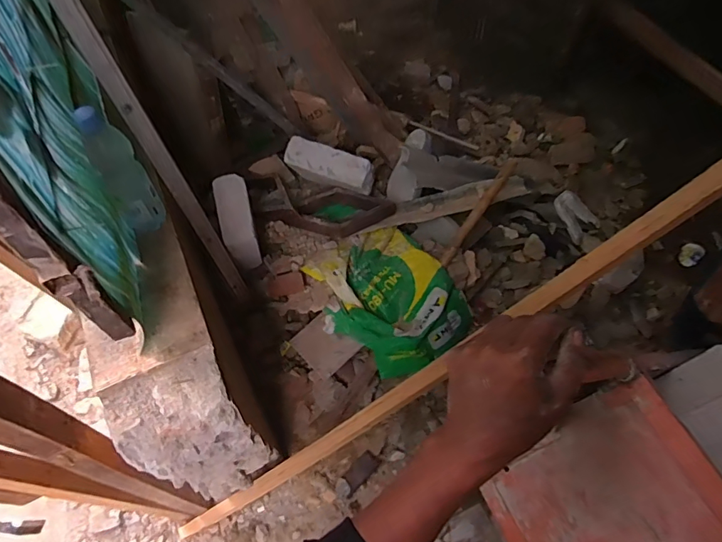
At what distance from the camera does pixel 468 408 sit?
37.0 centimetres

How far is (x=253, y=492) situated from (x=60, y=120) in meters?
0.947

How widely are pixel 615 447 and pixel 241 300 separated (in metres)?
0.884

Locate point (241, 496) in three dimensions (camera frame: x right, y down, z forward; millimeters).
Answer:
(-317, 600, 1211)

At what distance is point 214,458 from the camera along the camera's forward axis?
0.795m

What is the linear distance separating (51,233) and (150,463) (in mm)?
416

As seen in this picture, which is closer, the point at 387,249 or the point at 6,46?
the point at 6,46

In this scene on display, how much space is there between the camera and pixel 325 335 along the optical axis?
124.9 cm

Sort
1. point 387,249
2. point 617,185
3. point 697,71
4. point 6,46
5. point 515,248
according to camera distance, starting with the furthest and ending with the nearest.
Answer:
point 617,185 → point 697,71 → point 515,248 → point 387,249 → point 6,46

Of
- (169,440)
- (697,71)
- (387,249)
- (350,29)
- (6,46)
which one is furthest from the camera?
(350,29)

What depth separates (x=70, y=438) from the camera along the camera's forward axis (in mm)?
656

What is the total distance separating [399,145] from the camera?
1.357m

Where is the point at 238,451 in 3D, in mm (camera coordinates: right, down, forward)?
(-223, 328, 830)

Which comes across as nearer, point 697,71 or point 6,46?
point 6,46

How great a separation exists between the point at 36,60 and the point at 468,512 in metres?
1.432

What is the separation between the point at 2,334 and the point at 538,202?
6.557 feet

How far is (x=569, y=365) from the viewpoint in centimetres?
37.4

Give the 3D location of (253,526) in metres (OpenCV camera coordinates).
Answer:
(-0.311, 0.742, 1.315)

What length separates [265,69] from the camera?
4.082 feet

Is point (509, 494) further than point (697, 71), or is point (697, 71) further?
point (697, 71)

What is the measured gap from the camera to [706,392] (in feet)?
2.656

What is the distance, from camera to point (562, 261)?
4.894 feet

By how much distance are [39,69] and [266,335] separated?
75.1cm
